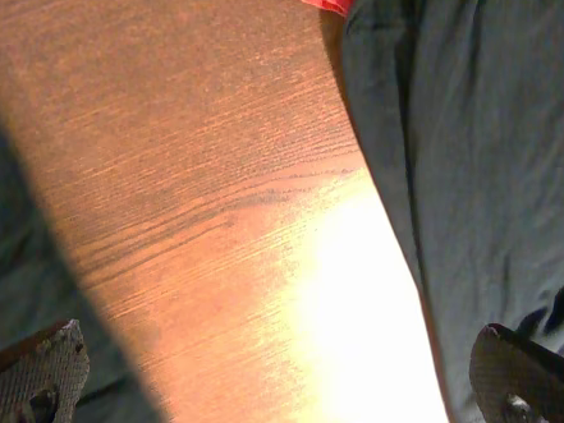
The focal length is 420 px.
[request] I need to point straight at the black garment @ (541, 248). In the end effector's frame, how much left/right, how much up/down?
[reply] 21.5cm to the right and 11.1cm down
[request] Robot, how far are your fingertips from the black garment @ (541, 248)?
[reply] 32.5cm
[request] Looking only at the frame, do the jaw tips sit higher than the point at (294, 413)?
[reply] yes
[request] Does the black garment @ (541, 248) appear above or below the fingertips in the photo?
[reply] above
